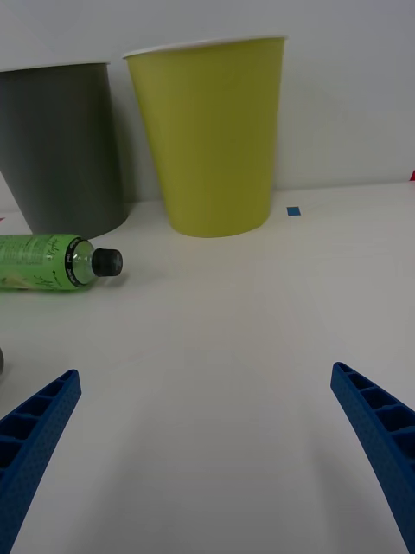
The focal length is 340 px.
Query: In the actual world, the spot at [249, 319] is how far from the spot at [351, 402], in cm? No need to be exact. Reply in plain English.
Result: As the crow flies, the spot at [249, 319] to the spot at [351, 402] is 19 cm.
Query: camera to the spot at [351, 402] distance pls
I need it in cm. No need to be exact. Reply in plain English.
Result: In this image, the depth of the spot at [351, 402] is roughly 13 cm.
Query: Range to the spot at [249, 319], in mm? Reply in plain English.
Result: The spot at [249, 319] lies at roughly 318 mm from the camera.
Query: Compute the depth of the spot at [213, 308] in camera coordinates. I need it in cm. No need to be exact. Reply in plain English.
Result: The spot at [213, 308] appears at a camera distance of 34 cm.
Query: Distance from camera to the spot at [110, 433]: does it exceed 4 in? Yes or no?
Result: Yes.
